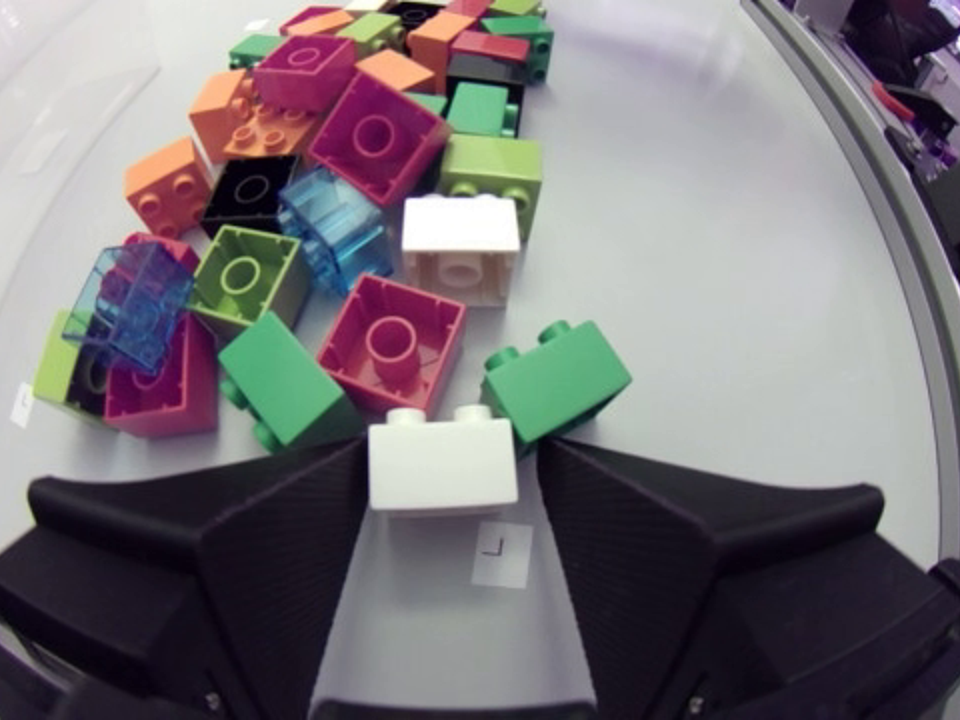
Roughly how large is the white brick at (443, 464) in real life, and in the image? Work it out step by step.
Actual size: about 3.2 cm
Edges: (369, 464), (515, 464)
Apparent size = 515 - 369 = 146 px
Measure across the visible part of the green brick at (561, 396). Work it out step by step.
Actual size: about 2.1 cm
Edges: (534, 346), (576, 424)
Apparent size = sqrt((576 - 534)^2 + (424 - 346)^2) = 89 px
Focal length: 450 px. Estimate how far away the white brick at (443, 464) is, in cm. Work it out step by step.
Distance = focal length * actual size / apparent size = 450 * 3.2 / 146 = 9.9 cm
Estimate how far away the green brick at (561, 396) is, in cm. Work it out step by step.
Distance = focal length * actual size / apparent size = 450 * 2.1 / 89 = 10.6 cm
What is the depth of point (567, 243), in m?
0.160
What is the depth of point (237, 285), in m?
0.131
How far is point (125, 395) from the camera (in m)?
0.111
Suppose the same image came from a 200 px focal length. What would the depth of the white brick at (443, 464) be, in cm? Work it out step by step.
Distance = focal length * actual size / apparent size = 200 * 3.2 / 146 = 4.4 cm
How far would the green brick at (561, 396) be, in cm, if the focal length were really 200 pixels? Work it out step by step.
Distance = focal length * actual size / apparent size = 200 * 2.1 / 89 = 4.7 cm
